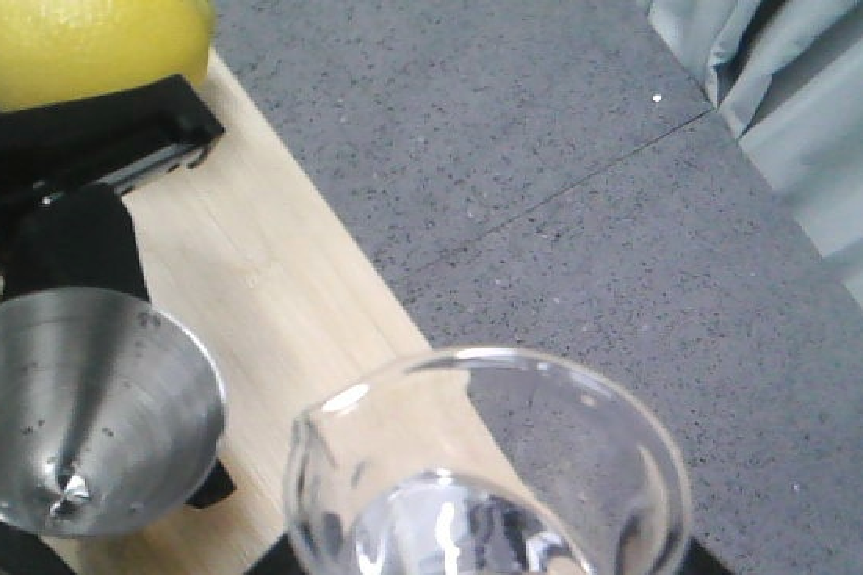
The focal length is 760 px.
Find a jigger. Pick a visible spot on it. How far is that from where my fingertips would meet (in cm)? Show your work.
Where the fingertips would meet: at (494, 568), depth ≈ 11.7 cm
Jigger: at (94, 411), depth ≈ 14.7 cm
Ahead = object depth - fingertip depth = 14.7 - 11.7 = 3.0 cm
Right of the fingertips ≈ -7.6 cm
Down from the fingertips ≈ -2.2 cm
Straight-line distance = √(ahead² + right² + down²) = √(3.0² + (-7.6)² + (-2.2)²) = 8.5 cm
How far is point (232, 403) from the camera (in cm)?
28.1
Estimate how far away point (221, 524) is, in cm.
26.4
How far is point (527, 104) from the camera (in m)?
0.448
